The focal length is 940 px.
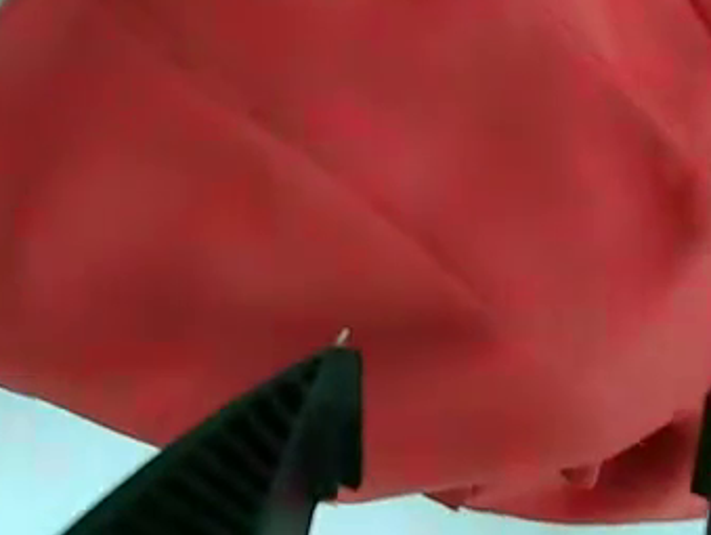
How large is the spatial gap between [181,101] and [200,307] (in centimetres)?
3.9

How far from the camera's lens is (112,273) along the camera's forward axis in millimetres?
187

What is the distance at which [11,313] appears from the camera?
0.19 metres

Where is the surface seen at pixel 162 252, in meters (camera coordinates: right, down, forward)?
(-0.037, -0.003, 0.183)

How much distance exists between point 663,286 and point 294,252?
0.07m

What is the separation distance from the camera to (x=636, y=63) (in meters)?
0.17

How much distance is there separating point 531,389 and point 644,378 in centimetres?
1.9

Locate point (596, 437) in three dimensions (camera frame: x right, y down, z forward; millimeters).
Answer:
(41, 29, 161)

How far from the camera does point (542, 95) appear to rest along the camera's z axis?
15.6 cm

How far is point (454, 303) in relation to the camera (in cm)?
16.1

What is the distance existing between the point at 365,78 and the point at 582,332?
5.8cm

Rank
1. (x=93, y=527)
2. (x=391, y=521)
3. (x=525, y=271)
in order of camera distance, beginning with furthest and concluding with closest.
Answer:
1. (x=391, y=521)
2. (x=525, y=271)
3. (x=93, y=527)

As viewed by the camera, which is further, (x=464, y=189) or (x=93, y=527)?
(x=464, y=189)

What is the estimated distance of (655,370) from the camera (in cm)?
15.5

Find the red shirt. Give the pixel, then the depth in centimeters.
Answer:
[365,116], 16.7 centimeters

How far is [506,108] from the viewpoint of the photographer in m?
0.16

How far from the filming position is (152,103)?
0.587 feet

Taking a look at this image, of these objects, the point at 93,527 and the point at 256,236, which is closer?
the point at 93,527
